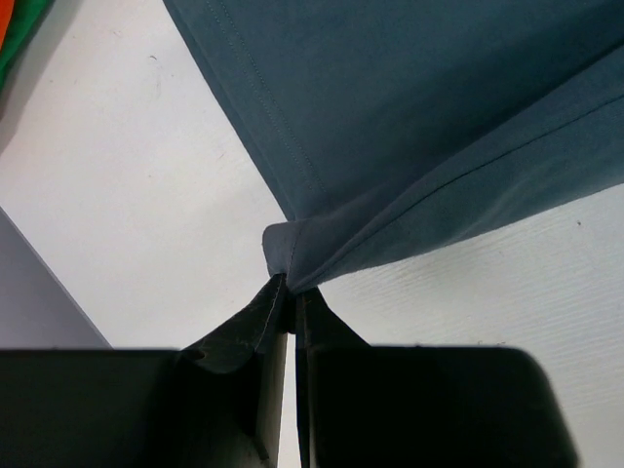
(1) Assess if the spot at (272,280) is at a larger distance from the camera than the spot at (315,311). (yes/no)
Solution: Yes
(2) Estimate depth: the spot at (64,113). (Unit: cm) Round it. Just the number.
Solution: 25
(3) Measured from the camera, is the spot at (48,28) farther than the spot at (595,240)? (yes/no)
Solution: Yes
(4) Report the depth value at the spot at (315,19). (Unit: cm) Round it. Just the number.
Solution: 19
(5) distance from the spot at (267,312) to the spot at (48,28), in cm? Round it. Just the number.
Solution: 25
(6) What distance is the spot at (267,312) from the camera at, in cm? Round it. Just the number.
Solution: 11
